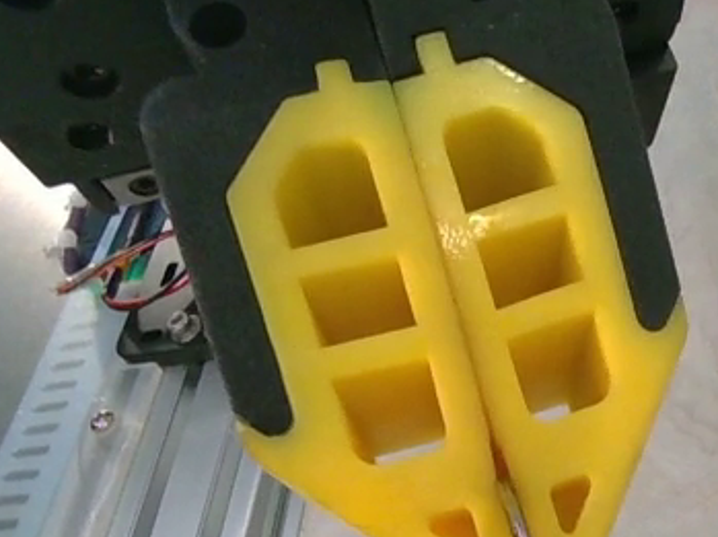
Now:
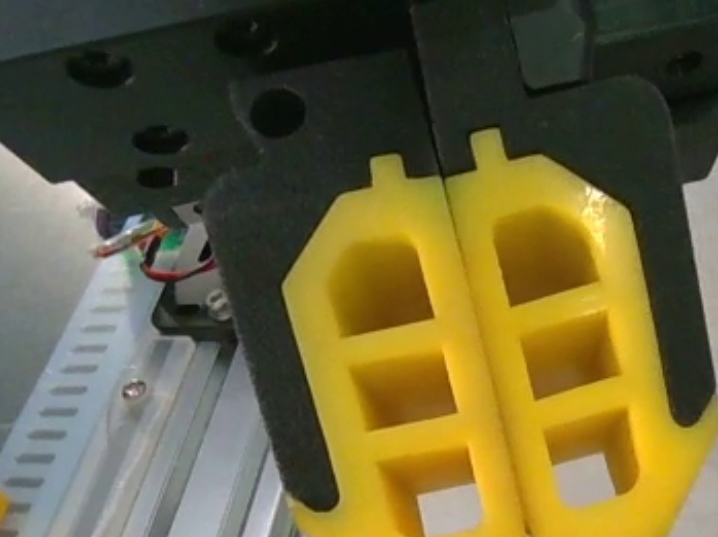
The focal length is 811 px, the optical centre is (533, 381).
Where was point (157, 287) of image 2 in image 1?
[121, 317]
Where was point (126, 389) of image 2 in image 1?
[94, 422]
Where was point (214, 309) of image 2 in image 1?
[177, 332]
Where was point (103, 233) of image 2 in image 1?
[68, 270]
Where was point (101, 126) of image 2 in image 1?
moved
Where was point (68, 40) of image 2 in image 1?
moved
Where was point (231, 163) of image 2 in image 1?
moved
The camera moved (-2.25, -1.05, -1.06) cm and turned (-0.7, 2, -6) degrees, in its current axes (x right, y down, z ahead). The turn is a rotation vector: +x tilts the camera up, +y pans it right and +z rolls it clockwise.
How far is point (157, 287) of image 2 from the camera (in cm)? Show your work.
Match in image 1: (121, 317)
Lens distortion: small
Corrected for the turn = (121, 317) rotated by (0.7, -2, 6) degrees = (94, 261)
Shift in x = 94 - 157 = -63 px
Pixels from centre = 94 - 533 = -439 px
Depth = (focal length * move right - pixels from centre * move ahead) / shift = (811 * (-2.25) - (-439) * (-1.06)) / (-63) = (-1824.75 - 465.34) / (-63) = -2290.09 / (-63) = 36.4 cm
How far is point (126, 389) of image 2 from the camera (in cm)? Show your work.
Match in image 1: (94, 422)
Lens distortion: small
Corrected for the turn = (94, 422) rotated by (0.7, -2, 6) degrees = (55, 364)
Shift in x = 55 - 126 = -71 px
Pixels from centre = 55 - 533 = -478 px
Depth = (focal length * move right - pixels from centre * move ahead) / shift = (811 * (-2.25) - (-478) * (-1.06)) / (-71) = (-1824.75 - 506.68) / (-71) = -2331.43 / (-71) = 32.8 cm
